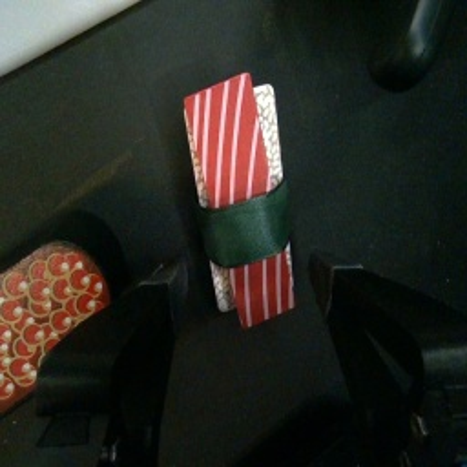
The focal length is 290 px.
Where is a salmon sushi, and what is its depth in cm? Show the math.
Pixel: (243, 212)
Opposite edges: (198, 207), (286, 194)
Size in pixels = sqrt((286 - 198)^2 + (207 - 194)^2) = 89 px
True size ≈ 3.6 cm
Distance = focal length * true size / size in pixels = 290 * 3.6 / 89 = 11.7 cm
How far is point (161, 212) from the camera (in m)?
0.137
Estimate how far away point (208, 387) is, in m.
0.163
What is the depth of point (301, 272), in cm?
16.3
